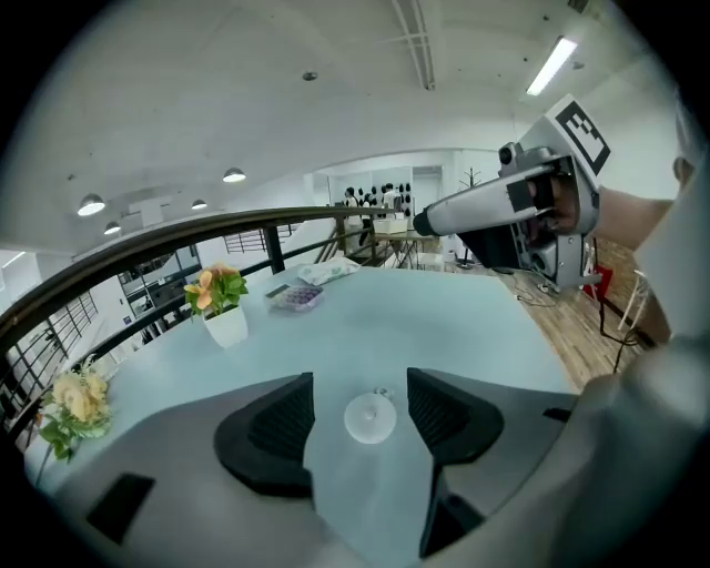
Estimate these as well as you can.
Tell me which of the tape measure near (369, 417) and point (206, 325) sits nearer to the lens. tape measure near (369, 417)
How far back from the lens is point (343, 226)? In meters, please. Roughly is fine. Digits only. 3.57
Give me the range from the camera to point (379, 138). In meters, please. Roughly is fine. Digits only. 2.50
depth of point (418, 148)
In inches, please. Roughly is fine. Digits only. 94
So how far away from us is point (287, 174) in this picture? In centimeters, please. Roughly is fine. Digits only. 346
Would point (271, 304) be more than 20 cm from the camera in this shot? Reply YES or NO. YES
